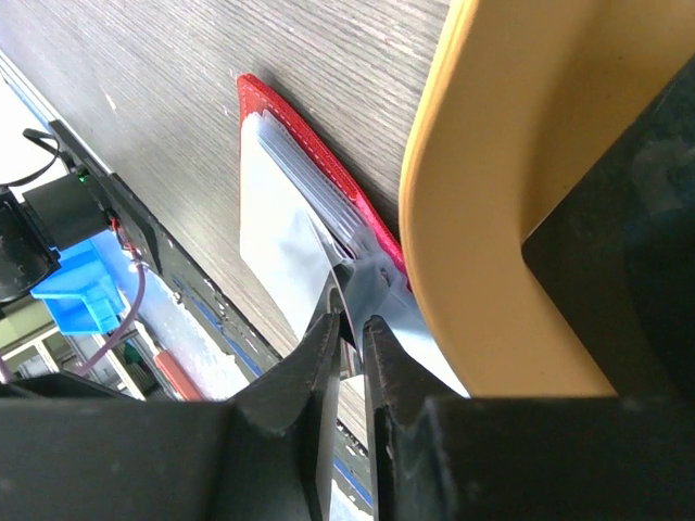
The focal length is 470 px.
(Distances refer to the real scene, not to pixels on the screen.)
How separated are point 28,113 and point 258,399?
734 millimetres

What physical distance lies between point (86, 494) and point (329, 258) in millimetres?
114

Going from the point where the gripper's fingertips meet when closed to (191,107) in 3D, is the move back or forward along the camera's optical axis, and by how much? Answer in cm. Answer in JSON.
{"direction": "forward", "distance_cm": 6.9}

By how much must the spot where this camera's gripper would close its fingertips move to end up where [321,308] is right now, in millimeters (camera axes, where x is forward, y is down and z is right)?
(6, -4, -9)

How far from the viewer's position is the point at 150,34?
211mm

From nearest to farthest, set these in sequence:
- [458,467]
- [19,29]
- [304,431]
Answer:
[458,467]
[304,431]
[19,29]

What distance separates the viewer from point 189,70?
0.199 m

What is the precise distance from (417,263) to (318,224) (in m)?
0.074

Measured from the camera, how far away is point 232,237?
0.879 ft

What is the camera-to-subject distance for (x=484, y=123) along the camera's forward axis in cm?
6.2

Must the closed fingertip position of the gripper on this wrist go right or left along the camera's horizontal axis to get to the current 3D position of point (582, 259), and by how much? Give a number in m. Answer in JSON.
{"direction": "right", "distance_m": 0.036}

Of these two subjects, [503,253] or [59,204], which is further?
[59,204]

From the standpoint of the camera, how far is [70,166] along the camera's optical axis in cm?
49.1

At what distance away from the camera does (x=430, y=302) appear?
7.4 centimetres

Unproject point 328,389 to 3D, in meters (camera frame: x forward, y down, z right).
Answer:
(0.105, 0.029, -0.004)

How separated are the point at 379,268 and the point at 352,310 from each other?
1.5cm

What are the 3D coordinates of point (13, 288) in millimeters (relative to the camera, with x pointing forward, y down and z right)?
(409, 24, -288)

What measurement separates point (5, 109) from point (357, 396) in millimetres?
682

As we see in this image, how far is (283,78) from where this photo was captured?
0.491 feet

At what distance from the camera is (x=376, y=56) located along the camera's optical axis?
0.379 feet

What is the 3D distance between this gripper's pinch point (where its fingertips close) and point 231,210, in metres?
0.123

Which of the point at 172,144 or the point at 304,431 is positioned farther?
the point at 172,144

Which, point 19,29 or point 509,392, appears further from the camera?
point 19,29

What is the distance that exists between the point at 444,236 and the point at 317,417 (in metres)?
0.039

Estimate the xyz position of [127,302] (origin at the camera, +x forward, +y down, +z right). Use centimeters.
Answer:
(88.8, 7.9, -41.2)

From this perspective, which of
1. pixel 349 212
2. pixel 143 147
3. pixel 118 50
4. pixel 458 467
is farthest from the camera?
pixel 143 147

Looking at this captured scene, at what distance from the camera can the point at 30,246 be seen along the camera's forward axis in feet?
1.375
